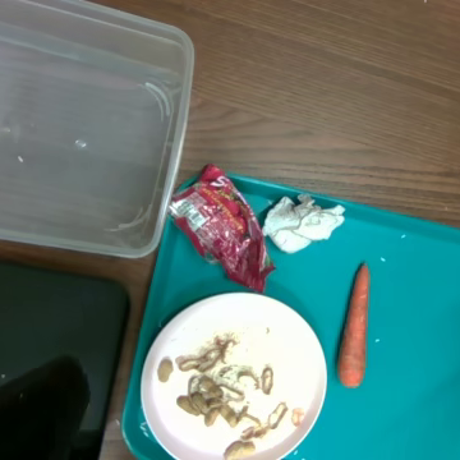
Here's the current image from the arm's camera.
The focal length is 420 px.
From the camera's view, which way, left or right, would the gripper need to slide to meet the red wrapper?
Answer:
Left
Would pushing the red wrapper toward the gripper mean moving it rightward in the camera's view?
Answer:
Yes
